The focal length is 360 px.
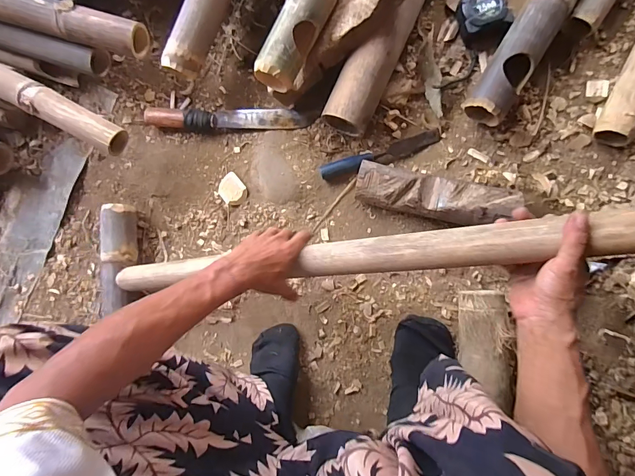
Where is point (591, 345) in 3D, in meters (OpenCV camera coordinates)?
(0.458, 0.180, 0.599)

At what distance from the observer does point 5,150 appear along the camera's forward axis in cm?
70.5

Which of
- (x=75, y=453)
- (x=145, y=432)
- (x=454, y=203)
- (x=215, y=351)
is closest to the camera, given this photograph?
(x=75, y=453)

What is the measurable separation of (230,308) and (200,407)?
25.5 centimetres

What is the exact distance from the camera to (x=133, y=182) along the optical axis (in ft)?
2.413

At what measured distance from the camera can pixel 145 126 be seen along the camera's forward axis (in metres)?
0.742

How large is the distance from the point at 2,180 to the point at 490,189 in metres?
0.976

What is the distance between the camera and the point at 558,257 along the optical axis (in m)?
0.376

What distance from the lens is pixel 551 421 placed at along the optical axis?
14.16 inches

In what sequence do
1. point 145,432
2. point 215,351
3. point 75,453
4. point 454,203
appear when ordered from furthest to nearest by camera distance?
point 215,351
point 454,203
point 145,432
point 75,453

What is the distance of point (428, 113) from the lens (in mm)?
661

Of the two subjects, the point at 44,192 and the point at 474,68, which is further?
the point at 44,192

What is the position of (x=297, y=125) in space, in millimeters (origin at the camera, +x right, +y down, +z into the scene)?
(-38, -221, 704)

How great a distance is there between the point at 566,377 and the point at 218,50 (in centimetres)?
78.9

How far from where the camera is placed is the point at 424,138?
0.661m

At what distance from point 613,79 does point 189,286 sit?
74.3 centimetres

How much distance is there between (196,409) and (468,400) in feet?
1.065

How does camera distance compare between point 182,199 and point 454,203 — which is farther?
point 182,199

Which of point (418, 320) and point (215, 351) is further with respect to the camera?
point (215, 351)

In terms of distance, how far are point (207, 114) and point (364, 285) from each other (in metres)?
0.450

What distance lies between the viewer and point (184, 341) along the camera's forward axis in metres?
0.706

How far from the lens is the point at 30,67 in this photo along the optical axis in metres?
0.724

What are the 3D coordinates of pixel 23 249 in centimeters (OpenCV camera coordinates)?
(-61.3, 2.3, 75.4)
